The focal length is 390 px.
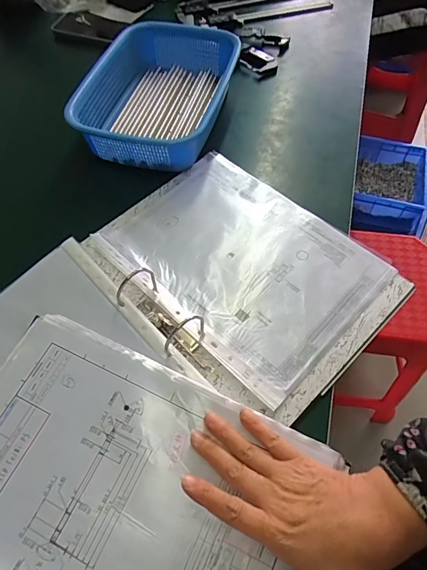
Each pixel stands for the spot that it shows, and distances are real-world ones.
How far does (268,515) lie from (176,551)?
0.081 m

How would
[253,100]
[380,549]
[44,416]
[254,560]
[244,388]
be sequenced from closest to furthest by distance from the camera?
[380,549] < [254,560] < [44,416] < [244,388] < [253,100]

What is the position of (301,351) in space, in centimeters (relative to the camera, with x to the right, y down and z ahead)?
(9.6, 7.3, 42.8)

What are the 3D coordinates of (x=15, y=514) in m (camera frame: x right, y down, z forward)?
(-0.158, 0.183, 0.311)

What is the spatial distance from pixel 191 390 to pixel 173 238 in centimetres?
22.8

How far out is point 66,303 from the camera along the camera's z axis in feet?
1.412

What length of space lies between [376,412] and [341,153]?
0.735 metres

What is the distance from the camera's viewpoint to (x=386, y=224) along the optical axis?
4.293 feet

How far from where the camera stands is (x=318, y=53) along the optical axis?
729 millimetres

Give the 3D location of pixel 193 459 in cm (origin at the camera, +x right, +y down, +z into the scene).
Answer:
(-1.7, 14.6, 32.7)

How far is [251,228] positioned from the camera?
0.517m

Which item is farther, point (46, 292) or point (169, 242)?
point (169, 242)

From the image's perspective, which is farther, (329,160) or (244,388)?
(329,160)

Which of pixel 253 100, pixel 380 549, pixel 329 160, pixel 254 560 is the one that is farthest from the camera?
pixel 253 100

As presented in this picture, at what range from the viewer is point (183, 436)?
335 mm

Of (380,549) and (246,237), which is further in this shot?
(246,237)

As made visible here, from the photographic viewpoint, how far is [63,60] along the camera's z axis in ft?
2.533

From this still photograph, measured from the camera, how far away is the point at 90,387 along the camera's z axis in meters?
0.356

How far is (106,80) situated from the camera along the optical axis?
0.610 meters

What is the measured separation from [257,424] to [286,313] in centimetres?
15.8

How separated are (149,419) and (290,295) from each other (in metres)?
0.219

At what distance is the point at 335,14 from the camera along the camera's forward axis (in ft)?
2.608

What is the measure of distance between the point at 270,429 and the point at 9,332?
291 millimetres
